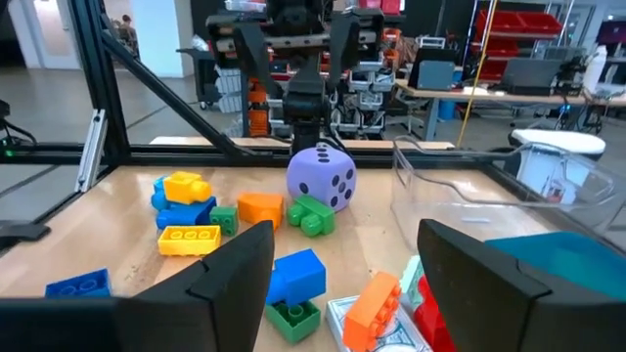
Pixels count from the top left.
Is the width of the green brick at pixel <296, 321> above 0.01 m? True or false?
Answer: True.
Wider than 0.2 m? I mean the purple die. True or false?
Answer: False.
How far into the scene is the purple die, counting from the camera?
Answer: 0.439 m.
